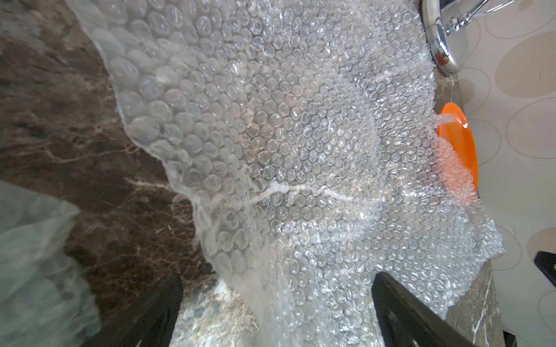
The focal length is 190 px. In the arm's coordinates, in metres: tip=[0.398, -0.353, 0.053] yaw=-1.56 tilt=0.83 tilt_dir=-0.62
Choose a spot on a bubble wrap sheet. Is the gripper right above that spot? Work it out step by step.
Bubble wrap sheet: pixel (275, 98)
Spot straight below the gripper: (244, 265)
Offset right in the image ≈ 0.020 m
Offset up in the image ≈ 0.114 m
Image right, in the arm's axes = (cos(yaw), sin(yaw)) = (cos(-1.56), sin(-1.56)) = (0.011, -1.000)
Image up, in the arm's axes = (-sin(yaw), cos(yaw)) = (1.000, 0.011)
Move = offset right · image right + offset up · image up = 0.020 · (0.011, -1.000) + 0.114 · (1.000, 0.011) = (0.114, -0.019) m
Goal = tip + move = (0.398, -0.353) + (0.114, -0.019) = (0.512, -0.372) m
Length of the move = √(0.114² + (-0.019)²) = 0.116 m
Lined up (within 0.02 m)? 0.116 ≥ 0.02, so no
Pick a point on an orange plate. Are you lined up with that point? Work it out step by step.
Orange plate: pixel (454, 132)
Spot straight below the gripper: (244, 265)
Offset right in the image ≈ 0.362 m
Offset up in the image ≈ 0.151 m
Image right, in the arm's axes = (cos(yaw), sin(yaw)) = (cos(-1.56), sin(-1.56)) = (0.011, -1.000)
Image up, in the arm's axes = (-sin(yaw), cos(yaw)) = (1.000, 0.011)
Move = offset right · image right + offset up · image up = 0.362 · (0.011, -1.000) + 0.151 · (1.000, 0.011) = (0.155, -0.360) m
Goal = tip + move = (0.398, -0.353) + (0.155, -0.360) = (0.553, -0.713) m
Length of the move = √(0.155² + (-0.360)²) = 0.392 m
Lined up (within 0.02 m)? 0.392 ≥ 0.02, so no
